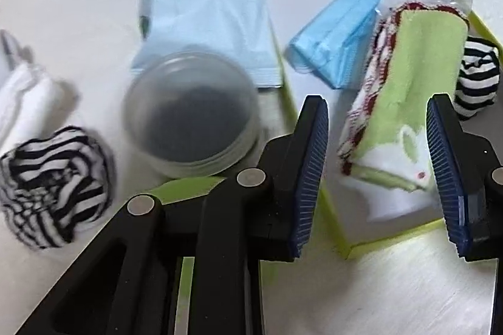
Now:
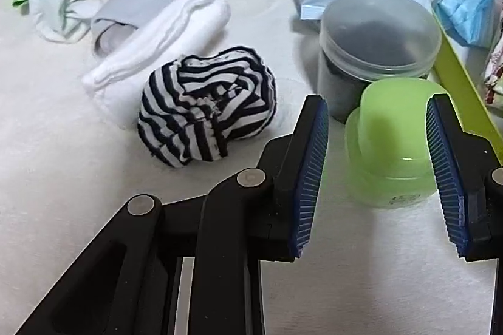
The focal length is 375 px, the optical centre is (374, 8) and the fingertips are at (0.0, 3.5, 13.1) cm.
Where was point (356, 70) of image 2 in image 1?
[156, 162]
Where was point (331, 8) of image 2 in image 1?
[138, 82]
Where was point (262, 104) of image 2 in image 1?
[97, 186]
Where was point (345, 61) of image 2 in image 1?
[145, 151]
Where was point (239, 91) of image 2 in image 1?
[72, 176]
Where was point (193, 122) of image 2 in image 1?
[34, 213]
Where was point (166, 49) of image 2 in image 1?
[6, 137]
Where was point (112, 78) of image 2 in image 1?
out of view
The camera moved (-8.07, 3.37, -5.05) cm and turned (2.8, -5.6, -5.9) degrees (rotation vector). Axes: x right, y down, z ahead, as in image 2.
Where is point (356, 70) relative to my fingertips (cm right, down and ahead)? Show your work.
Match in image 1: (156, 162)
Lens distortion: too large to triangulate
Estimated depth ≈ 18.9 cm
Right of the camera = (x - centre x) × depth / focal length = (356 - 374) × 18.9 / 375 = -0.9 cm
Down from the camera = (y - centre y) × depth / focal length = (70 - 8) × 18.9 / 375 = 3.1 cm
From the fingertips = (right, down, depth) - fingertips = (-0.9, 3.1, 18.9) - (0.0, 3.5, 13.1) = (-0.9, -0.4, 5.8) cm
Between the fingers? no
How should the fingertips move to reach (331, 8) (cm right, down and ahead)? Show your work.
Match in image 1: (138, 82)
Lens distortion: too large to triangulate
Estimated depth ≈ 21.6 cm
Right of the camera = (x - centre x) × depth / focal length = (331 - 374) × 21.6 / 375 = -2.5 cm
Down from the camera = (y - centre y) × depth / focal length = (8 - 8) × 21.6 / 375 = 0.0 cm
From the fingertips = (right, down, depth) - fingertips = (-2.5, 0.0, 21.6) - (0.0, 3.5, 13.1) = (-2.5, -3.5, 8.5) cm
Between the fingers? no
